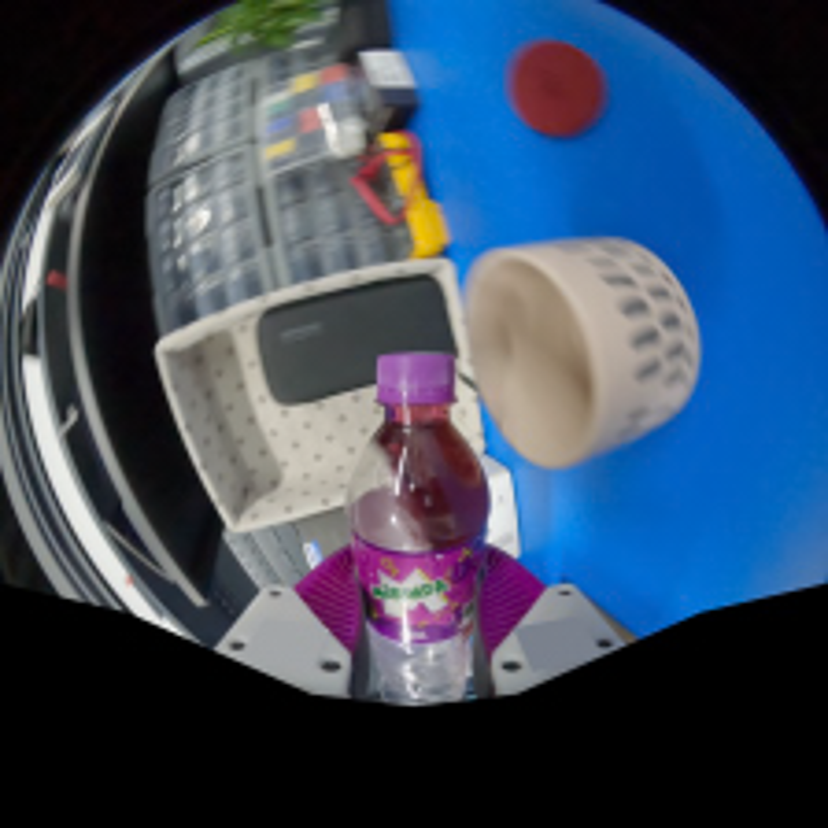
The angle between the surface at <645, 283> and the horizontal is 87°.
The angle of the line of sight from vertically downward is 78°.
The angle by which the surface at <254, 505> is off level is 87°.
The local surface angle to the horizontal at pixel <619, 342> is 86°.
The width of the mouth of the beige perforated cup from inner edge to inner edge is 0.087 meters.
